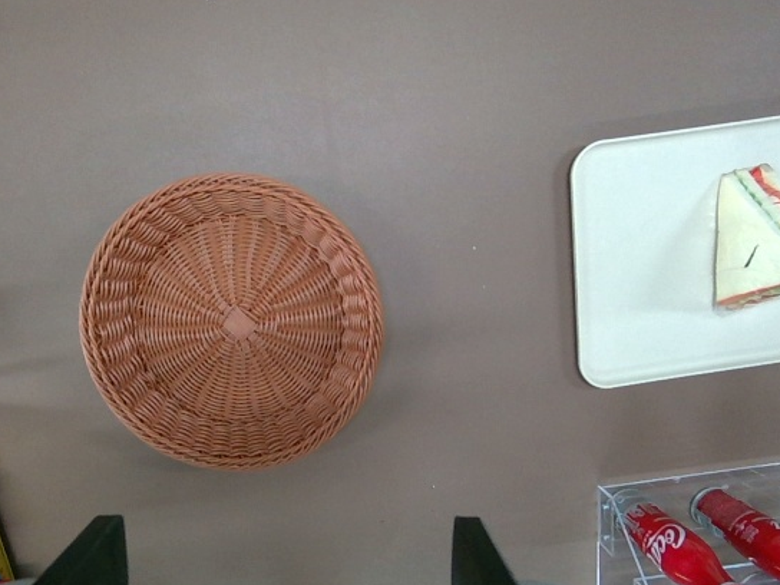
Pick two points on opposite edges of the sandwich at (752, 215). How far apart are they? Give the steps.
Actual size ≈ 14.3 cm
Edge pixels: (752, 167), (752, 303)
Apparent size = 303 - 167 = 136 px
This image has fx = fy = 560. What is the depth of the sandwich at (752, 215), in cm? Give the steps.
Distance = focal length · actual size / apparent size = 560 · 14.3 / 136 = 58.9 cm
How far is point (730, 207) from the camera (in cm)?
57.6
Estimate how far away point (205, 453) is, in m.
0.568
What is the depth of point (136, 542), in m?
0.645
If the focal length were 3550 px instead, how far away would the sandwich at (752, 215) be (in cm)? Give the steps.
Distance = focal length · actual size / apparent size = 3550 · 14.3 / 136 = 373.3 cm
